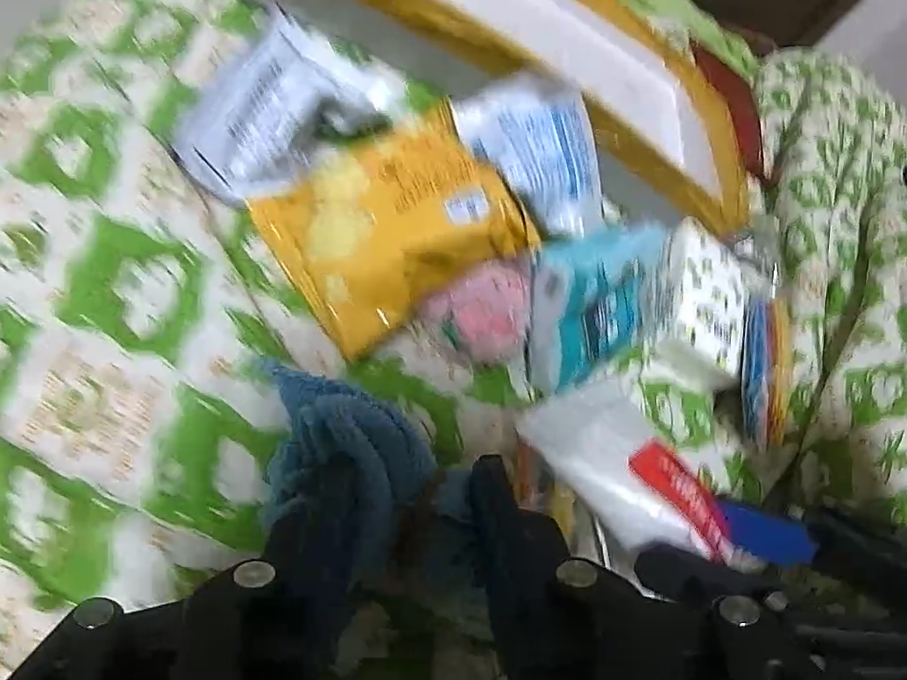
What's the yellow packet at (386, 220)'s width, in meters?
Roughly 0.069 m.
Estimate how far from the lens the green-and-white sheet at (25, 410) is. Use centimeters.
Roughly 11.6 cm.
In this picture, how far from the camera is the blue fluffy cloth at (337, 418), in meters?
Roughly 0.127 m.
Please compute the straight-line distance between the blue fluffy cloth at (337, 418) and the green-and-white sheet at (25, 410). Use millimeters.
Roughly 87 mm.
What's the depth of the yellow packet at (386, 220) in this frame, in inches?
Roughly 6.0 in.
